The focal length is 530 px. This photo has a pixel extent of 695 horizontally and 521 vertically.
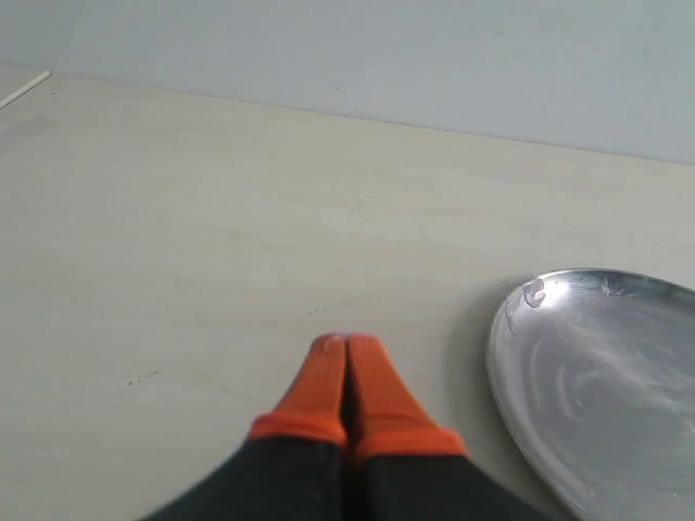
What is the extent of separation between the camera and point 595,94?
62.9 centimetres

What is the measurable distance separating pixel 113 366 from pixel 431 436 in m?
0.281

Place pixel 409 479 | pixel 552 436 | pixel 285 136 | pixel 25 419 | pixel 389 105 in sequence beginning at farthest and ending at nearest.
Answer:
1. pixel 389 105
2. pixel 285 136
3. pixel 552 436
4. pixel 25 419
5. pixel 409 479

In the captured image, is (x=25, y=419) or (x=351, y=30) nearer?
(x=25, y=419)

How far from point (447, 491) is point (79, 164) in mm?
502

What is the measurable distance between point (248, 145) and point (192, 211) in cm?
13.6

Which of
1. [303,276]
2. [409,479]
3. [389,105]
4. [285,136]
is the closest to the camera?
[409,479]

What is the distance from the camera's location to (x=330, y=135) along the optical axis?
61.2 cm

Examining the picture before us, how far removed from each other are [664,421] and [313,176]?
1.137 feet

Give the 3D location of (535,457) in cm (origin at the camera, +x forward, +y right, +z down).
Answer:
(28.3, 10.0, 11.6)

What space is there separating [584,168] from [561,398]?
14.53 inches

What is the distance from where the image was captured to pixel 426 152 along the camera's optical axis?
1.993 feet

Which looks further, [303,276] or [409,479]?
[303,276]

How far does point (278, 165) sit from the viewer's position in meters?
0.537

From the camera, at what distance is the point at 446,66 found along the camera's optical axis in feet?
2.032

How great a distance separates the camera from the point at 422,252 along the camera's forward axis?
446mm

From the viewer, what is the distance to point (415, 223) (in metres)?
0.481

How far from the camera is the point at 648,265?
0.470 metres

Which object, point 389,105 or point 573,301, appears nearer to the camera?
point 573,301

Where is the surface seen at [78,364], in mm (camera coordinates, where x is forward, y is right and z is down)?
(312, -154, 74)

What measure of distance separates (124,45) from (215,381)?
1.555 ft

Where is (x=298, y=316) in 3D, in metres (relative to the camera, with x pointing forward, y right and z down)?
(0.365, -0.032, 0.055)

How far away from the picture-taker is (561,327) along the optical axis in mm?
384
